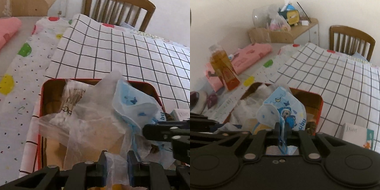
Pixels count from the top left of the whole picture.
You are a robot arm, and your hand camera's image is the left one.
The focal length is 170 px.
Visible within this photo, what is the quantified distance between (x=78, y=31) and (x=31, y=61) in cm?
16.3

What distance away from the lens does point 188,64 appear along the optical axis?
1.614 feet

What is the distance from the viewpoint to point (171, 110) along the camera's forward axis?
333 mm

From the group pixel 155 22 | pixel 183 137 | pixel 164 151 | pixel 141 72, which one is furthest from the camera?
pixel 155 22

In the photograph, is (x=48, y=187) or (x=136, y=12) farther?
(x=136, y=12)

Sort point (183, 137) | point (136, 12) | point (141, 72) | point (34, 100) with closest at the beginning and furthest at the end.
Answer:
point (183, 137)
point (34, 100)
point (141, 72)
point (136, 12)

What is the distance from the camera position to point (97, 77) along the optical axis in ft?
1.189

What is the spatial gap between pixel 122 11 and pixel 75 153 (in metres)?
1.101

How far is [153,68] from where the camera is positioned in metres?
0.424

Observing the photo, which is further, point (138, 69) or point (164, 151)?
point (138, 69)

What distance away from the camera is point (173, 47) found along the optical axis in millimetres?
545

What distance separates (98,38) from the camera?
0.470m

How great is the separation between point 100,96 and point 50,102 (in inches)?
4.43

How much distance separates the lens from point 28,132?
0.247 metres

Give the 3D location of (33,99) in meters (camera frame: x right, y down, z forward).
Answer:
(-0.115, 0.006, 0.298)

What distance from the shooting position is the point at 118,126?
0.173 m

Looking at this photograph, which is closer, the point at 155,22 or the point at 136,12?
the point at 136,12

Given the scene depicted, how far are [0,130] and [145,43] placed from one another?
18.57 inches

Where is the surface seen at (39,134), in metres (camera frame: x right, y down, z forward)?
(-0.067, 0.044, 0.186)

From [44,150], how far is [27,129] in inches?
2.04

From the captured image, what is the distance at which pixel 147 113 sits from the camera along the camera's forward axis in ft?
0.594

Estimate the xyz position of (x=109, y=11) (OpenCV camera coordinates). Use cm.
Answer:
(8.8, -59.9, 108.6)

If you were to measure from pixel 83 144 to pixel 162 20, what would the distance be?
50.78 inches
